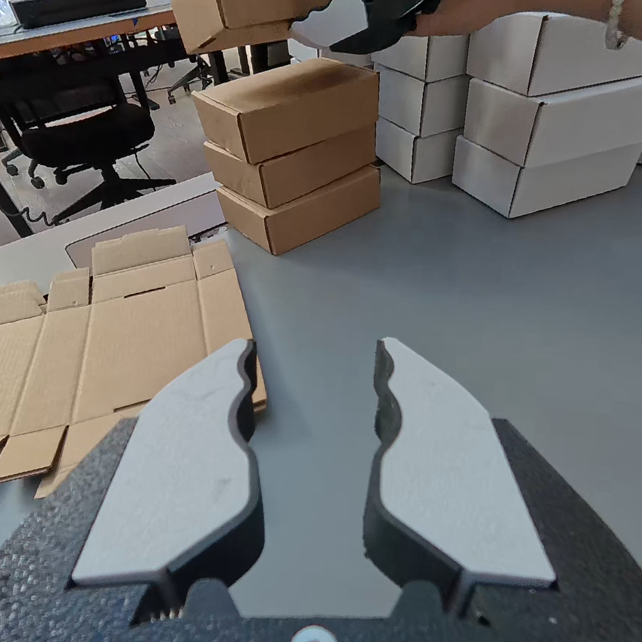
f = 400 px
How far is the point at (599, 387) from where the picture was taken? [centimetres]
27.1 cm or so.

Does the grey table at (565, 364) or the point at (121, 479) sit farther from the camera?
It would be the grey table at (565, 364).

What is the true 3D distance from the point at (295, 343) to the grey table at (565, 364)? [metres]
It's about 0.201 m.

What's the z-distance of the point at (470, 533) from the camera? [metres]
That's 0.063 m.

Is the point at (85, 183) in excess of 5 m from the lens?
no

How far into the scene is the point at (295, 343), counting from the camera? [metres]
Around 0.333 m.

